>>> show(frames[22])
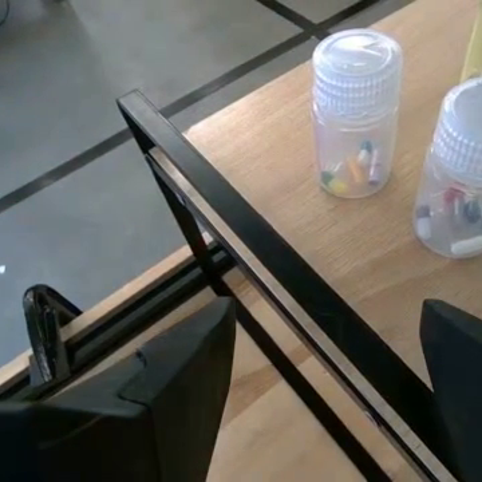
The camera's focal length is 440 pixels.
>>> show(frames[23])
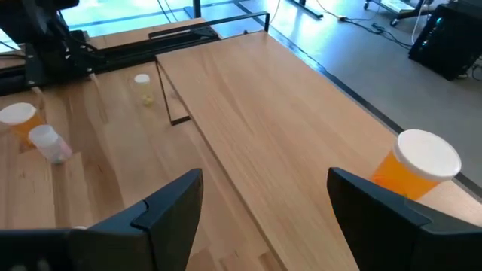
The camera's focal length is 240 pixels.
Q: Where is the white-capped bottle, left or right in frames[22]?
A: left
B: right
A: B: right
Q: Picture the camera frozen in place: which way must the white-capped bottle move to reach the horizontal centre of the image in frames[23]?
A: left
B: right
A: B: right
